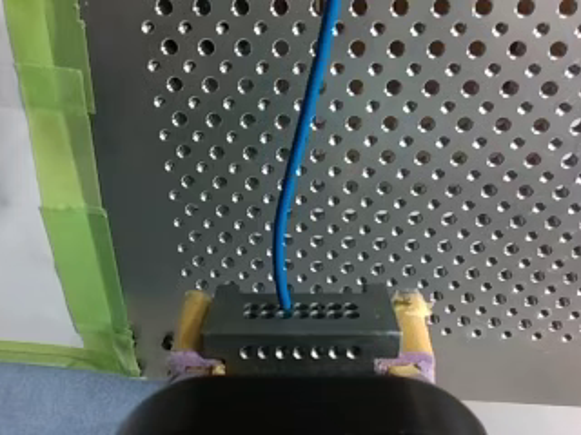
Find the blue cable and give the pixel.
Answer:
(298, 154)

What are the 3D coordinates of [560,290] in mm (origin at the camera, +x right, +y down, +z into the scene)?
(173, 47, 349)

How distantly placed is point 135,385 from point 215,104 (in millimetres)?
274

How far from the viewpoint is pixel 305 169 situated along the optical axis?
0.33 m

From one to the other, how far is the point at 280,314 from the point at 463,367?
32.1 centimetres

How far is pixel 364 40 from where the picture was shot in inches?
11.04

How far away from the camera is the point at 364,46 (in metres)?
0.28

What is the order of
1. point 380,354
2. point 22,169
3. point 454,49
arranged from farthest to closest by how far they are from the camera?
1. point 22,169
2. point 454,49
3. point 380,354

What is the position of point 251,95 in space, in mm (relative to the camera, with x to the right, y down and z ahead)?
(-21, -67, 303)

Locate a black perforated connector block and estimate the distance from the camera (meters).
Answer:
(300, 323), 0.108 meters

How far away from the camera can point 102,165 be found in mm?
336

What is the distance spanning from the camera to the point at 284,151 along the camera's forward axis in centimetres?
32.3

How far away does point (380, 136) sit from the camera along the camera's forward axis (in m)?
0.31

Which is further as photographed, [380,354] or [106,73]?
[106,73]

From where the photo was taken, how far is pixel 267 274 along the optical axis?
368 mm

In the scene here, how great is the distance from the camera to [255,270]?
36.6 centimetres

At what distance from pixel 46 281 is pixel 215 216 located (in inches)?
5.54

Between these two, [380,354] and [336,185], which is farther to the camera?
[336,185]

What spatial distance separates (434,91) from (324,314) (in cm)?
21.5
